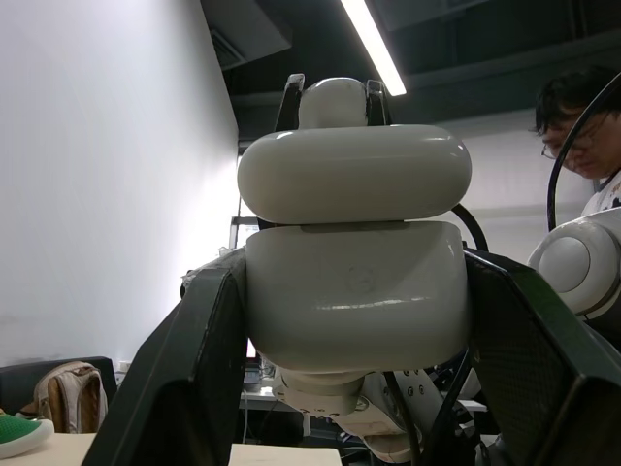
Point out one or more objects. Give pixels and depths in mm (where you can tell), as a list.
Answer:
- person (604,146)
- case (354,292): 83 mm

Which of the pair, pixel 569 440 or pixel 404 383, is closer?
pixel 569 440

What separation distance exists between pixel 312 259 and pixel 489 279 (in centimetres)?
3.8

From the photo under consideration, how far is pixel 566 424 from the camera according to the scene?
0.197 feet

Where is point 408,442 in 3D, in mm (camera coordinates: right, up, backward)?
(65, -130, -238)

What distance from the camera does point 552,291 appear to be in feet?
0.228

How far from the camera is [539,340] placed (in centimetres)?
6.2

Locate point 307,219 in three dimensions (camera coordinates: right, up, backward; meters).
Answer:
(0.000, 0.004, -0.088)

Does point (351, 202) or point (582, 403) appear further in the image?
point (351, 202)

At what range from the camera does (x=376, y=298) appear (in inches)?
3.25

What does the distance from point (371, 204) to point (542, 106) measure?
1033 mm

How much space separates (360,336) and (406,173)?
0.036 meters

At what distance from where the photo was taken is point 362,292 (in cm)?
8.3

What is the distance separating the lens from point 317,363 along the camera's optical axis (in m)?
0.083

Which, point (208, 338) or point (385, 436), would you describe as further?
point (385, 436)

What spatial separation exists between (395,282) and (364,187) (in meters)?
0.022

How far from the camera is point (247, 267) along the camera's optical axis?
9.2cm

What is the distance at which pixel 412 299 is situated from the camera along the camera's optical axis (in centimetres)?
8.2
